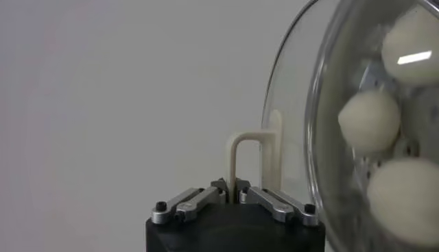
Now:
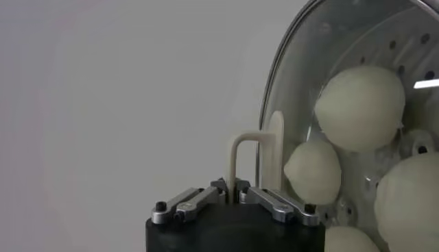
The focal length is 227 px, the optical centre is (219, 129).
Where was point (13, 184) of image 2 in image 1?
[61, 154]
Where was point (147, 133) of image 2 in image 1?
[186, 111]
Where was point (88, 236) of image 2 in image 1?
[125, 208]
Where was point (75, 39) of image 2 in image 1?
[124, 21]
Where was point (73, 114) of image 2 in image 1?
[118, 91]
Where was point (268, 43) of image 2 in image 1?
[308, 28]
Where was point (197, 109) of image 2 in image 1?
[236, 90]
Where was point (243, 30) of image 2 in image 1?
[284, 15]
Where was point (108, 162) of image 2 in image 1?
[147, 138]
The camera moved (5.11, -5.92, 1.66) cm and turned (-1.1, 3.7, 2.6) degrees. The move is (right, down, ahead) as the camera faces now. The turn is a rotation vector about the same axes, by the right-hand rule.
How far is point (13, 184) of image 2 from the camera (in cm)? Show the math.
In image 1: (61, 154)
Lens distortion: small
Without the rotation = (61, 154) rotated by (1.1, -3.7, -2.6) degrees = (40, 159)
Disparity in x = 40 - 13 = 27 px
Pixels from centre = 40 - 219 = -179 px
Depth = (focal length * move right - pixels from centre * move ahead) / disparity = (227 * 5.11 - (-179) * 1.66) / 27 = (1159.97 - (-297.14)) / 27 = 1457.11 / 27 = 54.0 cm
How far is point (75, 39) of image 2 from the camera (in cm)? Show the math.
In image 1: (124, 21)
Lens distortion: small
Without the rotation = (124, 21) rotated by (1.1, -3.7, -2.6) degrees = (100, 17)
Disparity in x = 100 - 75 = 25 px
Pixels from centre = 100 - 219 = -119 px
Depth = (focal length * move right - pixels from centre * move ahead) / disparity = (227 * 5.11 - (-119) * 1.66) / 25 = (1159.97 - (-197.54)) / 25 = 1357.51 / 25 = 54.3 cm
